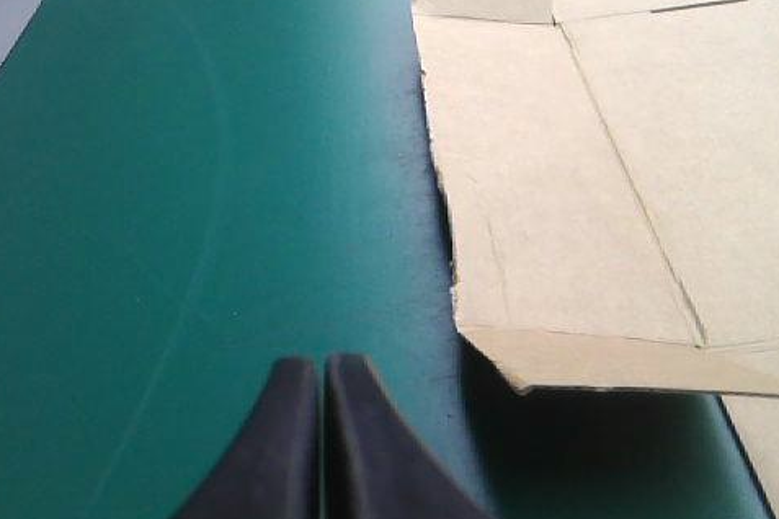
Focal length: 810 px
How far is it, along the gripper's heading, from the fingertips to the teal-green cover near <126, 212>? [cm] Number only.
33.0
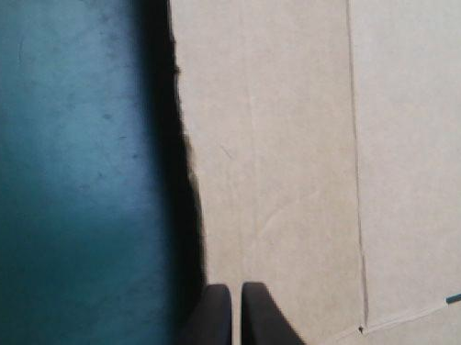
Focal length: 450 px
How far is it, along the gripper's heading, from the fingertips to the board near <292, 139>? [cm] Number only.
11.3
